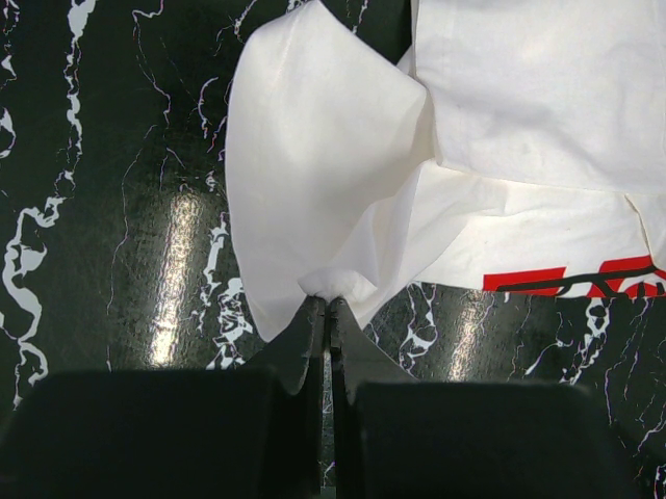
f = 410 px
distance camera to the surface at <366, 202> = 266 mm
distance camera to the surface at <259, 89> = 245 mm
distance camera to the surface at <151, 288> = 275 mm
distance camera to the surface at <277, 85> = 245 mm
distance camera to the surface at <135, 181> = 264 mm
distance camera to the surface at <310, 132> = 256 mm
